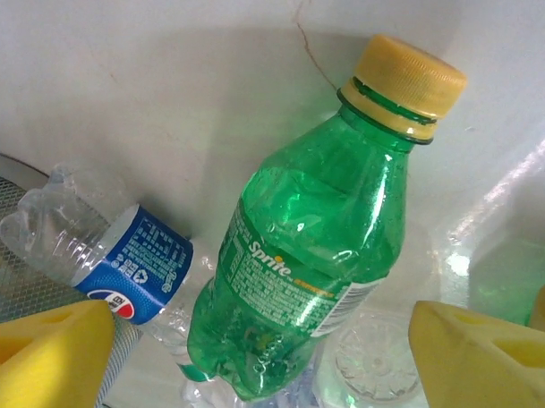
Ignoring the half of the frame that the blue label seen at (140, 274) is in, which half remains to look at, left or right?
right

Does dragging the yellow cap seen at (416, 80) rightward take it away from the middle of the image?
yes

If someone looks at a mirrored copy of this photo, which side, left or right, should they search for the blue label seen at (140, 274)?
right

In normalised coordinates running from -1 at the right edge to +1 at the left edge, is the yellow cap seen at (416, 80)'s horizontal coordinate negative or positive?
negative

